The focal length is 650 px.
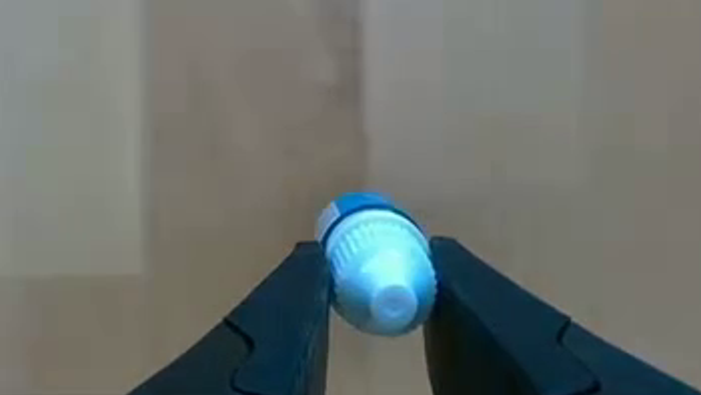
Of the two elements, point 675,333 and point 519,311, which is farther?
point 675,333

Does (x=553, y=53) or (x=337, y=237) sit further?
(x=553, y=53)

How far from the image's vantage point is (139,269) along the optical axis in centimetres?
14.0

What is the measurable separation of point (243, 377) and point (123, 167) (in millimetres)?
89

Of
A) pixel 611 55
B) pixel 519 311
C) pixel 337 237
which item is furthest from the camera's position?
pixel 611 55

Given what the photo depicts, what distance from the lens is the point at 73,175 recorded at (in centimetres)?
13.9

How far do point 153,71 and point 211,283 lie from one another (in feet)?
0.16

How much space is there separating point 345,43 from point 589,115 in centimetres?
5.3

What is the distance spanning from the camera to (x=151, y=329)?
0.14 meters

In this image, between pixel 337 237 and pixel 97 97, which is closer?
pixel 337 237

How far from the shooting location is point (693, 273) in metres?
0.14

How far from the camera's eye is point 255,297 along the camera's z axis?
0.268 ft

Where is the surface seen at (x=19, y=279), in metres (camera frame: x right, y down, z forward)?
(-0.074, 0.018, 0.141)

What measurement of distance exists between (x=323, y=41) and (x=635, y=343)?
9.0 centimetres

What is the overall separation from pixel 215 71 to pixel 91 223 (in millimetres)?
43

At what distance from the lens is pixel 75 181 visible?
0.458 ft

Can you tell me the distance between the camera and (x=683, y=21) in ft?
0.44

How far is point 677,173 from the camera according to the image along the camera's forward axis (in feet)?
0.44

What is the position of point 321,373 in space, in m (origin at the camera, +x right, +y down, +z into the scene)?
(-0.003, 0.017, 0.064)

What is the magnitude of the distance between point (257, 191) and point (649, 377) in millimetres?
90

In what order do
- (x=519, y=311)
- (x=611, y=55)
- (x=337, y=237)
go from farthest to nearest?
(x=611, y=55), (x=337, y=237), (x=519, y=311)

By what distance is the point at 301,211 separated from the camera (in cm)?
13.8

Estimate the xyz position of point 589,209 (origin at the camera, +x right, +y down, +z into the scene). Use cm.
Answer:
(4.9, 0.2, 13.6)
